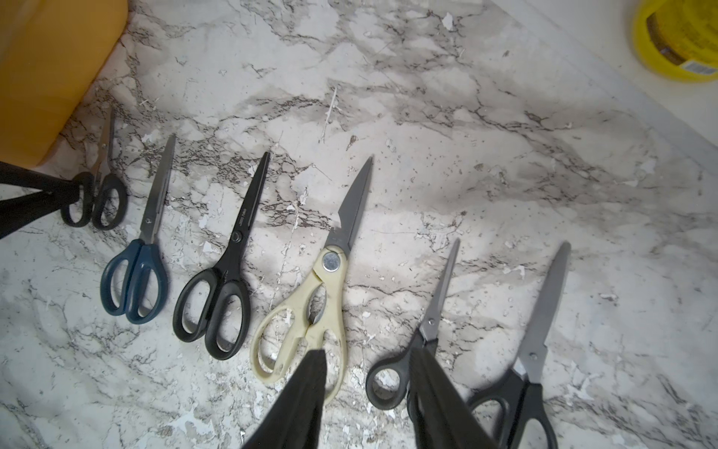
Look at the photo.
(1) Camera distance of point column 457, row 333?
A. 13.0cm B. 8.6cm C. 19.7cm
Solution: C
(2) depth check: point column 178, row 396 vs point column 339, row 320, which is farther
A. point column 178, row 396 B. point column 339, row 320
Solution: A
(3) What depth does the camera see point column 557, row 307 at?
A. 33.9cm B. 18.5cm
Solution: B
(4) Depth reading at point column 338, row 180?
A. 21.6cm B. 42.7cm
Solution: A
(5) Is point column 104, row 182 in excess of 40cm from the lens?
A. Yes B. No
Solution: B
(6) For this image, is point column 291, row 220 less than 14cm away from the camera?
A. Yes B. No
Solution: B
